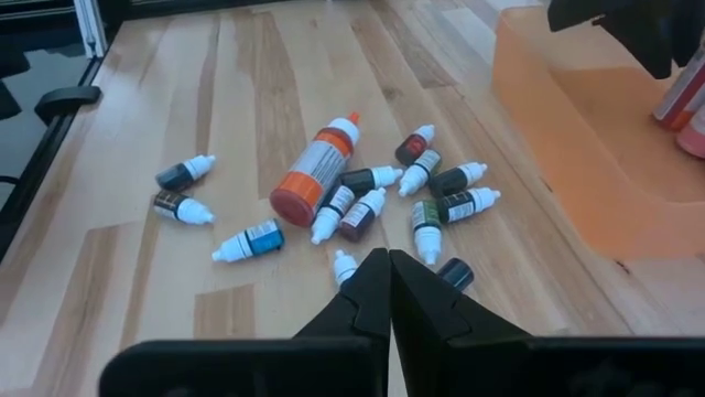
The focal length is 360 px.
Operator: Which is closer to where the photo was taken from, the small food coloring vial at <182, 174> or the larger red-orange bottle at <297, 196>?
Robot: the larger red-orange bottle
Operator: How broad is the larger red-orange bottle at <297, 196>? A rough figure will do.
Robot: 31 mm
